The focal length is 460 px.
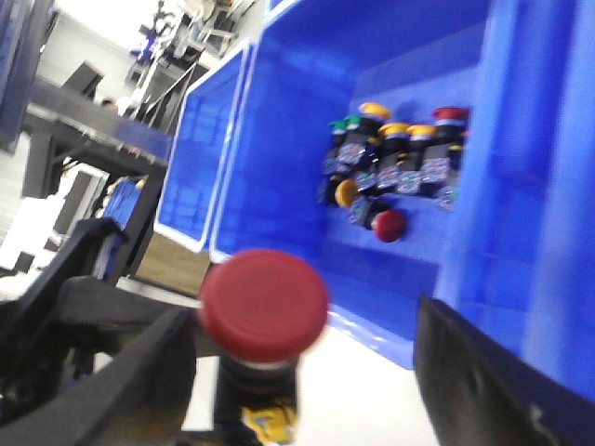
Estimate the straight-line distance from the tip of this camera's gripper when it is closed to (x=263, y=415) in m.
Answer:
0.050

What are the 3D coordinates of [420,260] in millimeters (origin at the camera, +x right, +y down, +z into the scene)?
(133, 51, 486)

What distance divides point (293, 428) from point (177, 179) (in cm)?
92.4

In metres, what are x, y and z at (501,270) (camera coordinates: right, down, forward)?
(0.110, 0.031, 0.245)

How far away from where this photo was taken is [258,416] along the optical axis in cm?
15.0

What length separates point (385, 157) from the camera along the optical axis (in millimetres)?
534

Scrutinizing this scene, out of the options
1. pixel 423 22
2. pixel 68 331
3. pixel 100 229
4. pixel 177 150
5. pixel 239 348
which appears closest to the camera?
pixel 239 348

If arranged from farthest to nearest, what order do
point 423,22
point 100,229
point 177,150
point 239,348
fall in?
1. point 177,150
2. point 423,22
3. point 100,229
4. point 239,348

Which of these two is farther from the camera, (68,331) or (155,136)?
(155,136)

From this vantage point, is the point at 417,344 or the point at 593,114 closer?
the point at 417,344

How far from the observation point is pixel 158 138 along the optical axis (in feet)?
3.438

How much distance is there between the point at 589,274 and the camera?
187mm

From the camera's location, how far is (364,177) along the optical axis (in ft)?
1.841

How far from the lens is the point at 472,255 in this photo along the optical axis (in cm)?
23.3

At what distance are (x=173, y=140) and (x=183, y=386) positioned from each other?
1.005 meters

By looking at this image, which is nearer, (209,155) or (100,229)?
(100,229)

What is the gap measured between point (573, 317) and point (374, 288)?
362mm

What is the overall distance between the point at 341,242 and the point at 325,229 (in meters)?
0.048

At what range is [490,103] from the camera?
239mm

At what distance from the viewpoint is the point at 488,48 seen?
24.9cm

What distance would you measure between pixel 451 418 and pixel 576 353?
0.394 ft

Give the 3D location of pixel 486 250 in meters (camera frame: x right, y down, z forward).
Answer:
(0.099, 0.020, 0.238)

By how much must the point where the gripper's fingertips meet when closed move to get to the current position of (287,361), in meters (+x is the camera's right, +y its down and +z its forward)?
(-0.005, 0.010, 0.012)

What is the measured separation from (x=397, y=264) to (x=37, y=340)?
401 mm

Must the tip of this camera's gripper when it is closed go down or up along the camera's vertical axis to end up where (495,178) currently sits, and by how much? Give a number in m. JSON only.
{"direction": "up", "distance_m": 0.049}

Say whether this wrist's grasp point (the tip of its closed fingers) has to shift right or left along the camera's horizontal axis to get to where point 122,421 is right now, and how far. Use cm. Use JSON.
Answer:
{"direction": "left", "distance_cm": 3.1}

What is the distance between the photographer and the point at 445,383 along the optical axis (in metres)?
0.096
